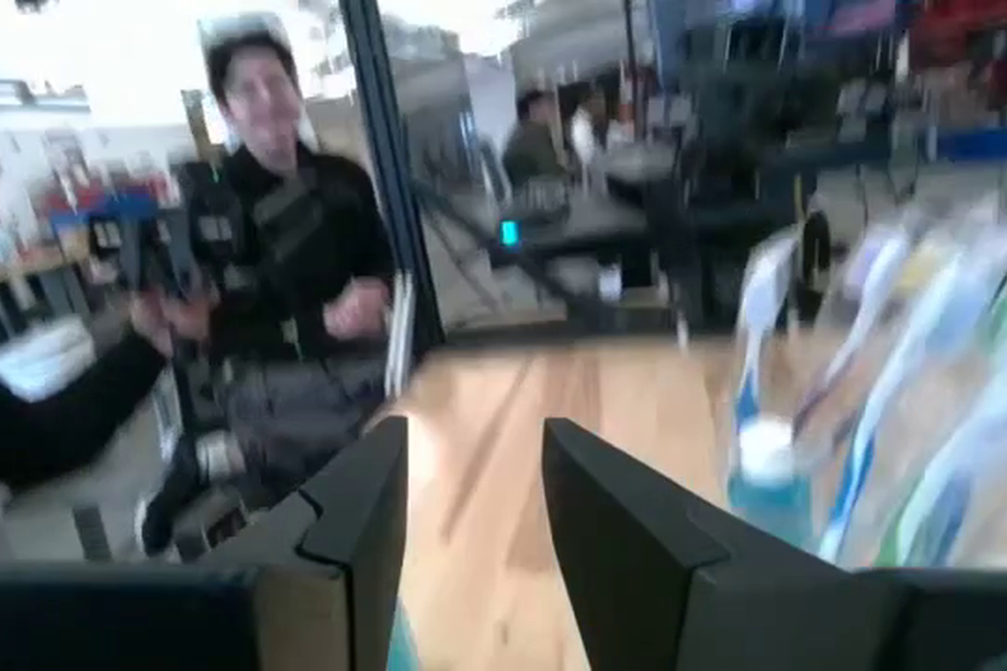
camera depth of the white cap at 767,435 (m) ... 0.284
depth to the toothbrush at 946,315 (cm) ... 20.6
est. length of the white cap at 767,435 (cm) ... 3.2
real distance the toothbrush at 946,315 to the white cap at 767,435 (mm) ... 96
